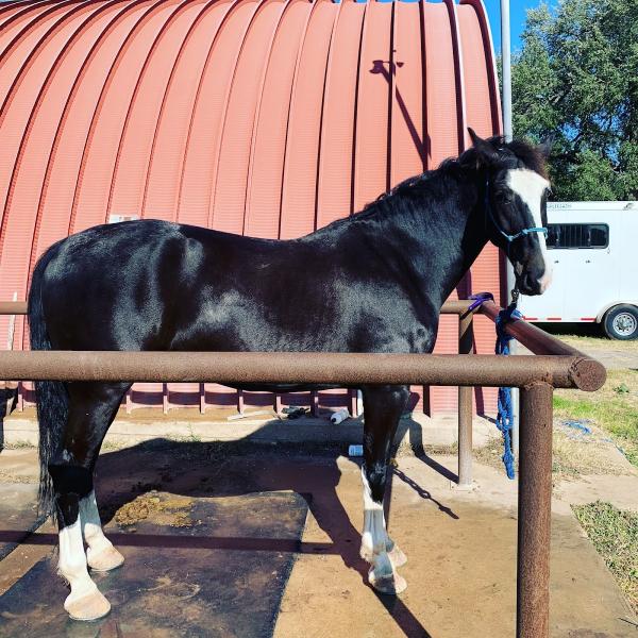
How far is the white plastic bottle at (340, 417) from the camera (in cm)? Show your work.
Edges: (330, 422), (348, 410)
Real size ≈ 19.8 cm
Size in pixels = √((348 − 330)² + (422 − 410)²) = 22 px
Focal length ≈ 580 px
Depth = focal length × real size / size in pixels = 580 × 19.8 / 22 = 522.0 cm
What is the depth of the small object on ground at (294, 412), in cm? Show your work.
Edges: (281, 414), (309, 409)
Real size ≈ 27.2 cm
Size in pixels = √((309 − 281)² + (414 − 409)²) = 28 px
Depth = focal length × real size / size in pixels = 580 × 27.2 / 28 = 563.4 cm
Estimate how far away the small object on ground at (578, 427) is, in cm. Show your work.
Edges: (565, 421), (591, 433)
Real size ≈ 28.6 cm
Size in pixels = √((591 − 565)² + (433 − 421)²) = 29 px
Depth = focal length × real size / size in pixels = 580 × 28.6 / 29 = 572.0 cm
